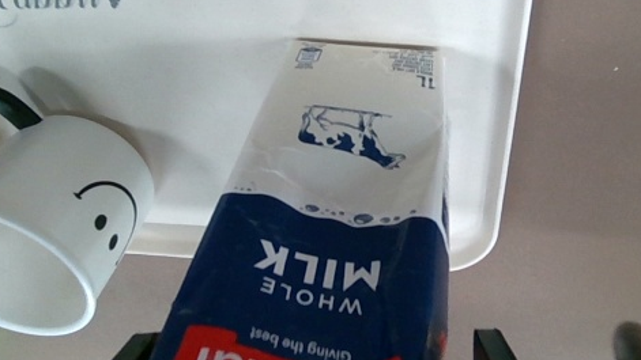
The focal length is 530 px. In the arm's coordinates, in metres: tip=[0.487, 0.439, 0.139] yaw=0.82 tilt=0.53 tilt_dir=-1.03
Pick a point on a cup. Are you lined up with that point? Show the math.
Cup: pixel (40, 193)
Spot straight below the gripper: (370, 108)
Gap right in the picture ≈ -0.149 m
Gap up in the picture ≈ -0.018 m
Picture right, in the arm's axes = (cos(yaw), sin(yaw)) = (cos(0.82), sin(0.82)) = (0.682, 0.731)
Picture up, in the arm's axes = (-sin(yaw), cos(yaw)) = (-0.731, 0.682)
Move = gap right × picture right + gap up × picture up = -0.149 × (0.682, 0.731) + (-0.018) × (-0.731, 0.682) = (-0.088, -0.121) m
Goal = tip + move = (0.487, 0.439) + (-0.088, -0.121) = (0.399, 0.318) m
Length of the move = √((-0.088)² + (-0.121)²) = 0.150 m
Lined up (within 0.02 m)? 0.150 ≥ 0.02, so no
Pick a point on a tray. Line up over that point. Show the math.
Tray: pixel (146, 12)
Spot straight below the gripper: (370, 108)
Gap right in the picture ≈ -0.111 m
Gap up in the picture ≈ 0.047 m
Picture right, in the arm's axes = (cos(yaw), sin(yaw)) = (cos(0.82), sin(0.82)) = (0.682, 0.731)
Picture up, in the arm's axes = (-sin(yaw), cos(yaw)) = (-0.731, 0.682)
Move = gap right × picture right + gap up × picture up = -0.111 × (0.682, 0.731) + 0.047 × (-0.731, 0.682) = (-0.110, -0.049) m
Goal = tip + move = (0.487, 0.439) + (-0.110, -0.049) = (0.377, 0.390) m
Length of the move = √((-0.110)² + (-0.049)²) = 0.120 m
Lined up to begin with (within 0.02 m)? 0.120 ≥ 0.02, so no
